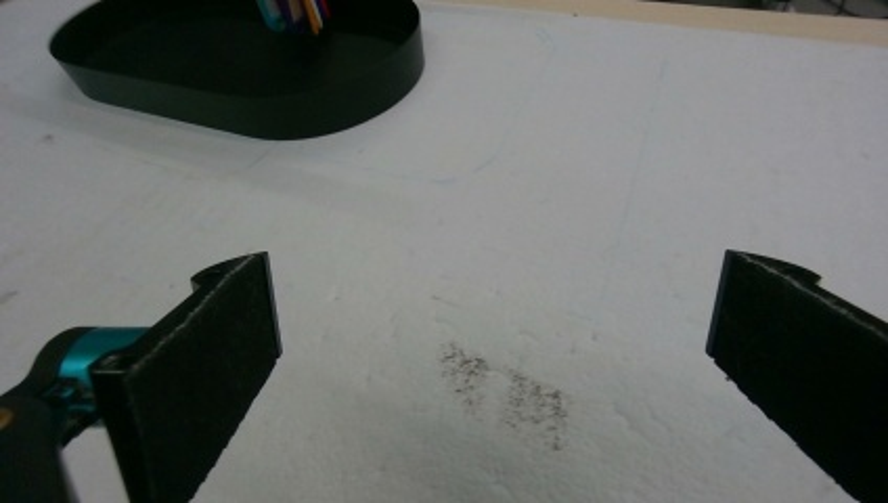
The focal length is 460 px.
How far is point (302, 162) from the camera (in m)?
0.263
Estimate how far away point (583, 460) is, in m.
0.150
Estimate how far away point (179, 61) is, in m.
0.359
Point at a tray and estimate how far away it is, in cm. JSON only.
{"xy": [260, 112], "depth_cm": 26.4}
